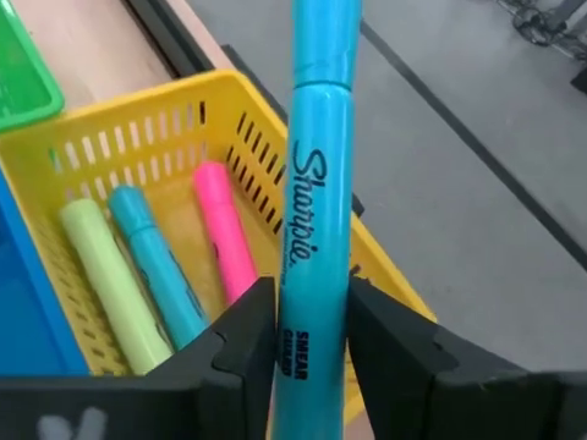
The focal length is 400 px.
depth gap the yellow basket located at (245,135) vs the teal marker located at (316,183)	11 centimetres
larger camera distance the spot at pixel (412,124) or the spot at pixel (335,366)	The spot at pixel (412,124)
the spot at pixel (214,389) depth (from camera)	4 centimetres
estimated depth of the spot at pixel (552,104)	196 centimetres
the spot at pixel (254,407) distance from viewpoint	7 centimetres
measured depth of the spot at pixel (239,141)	20 centimetres
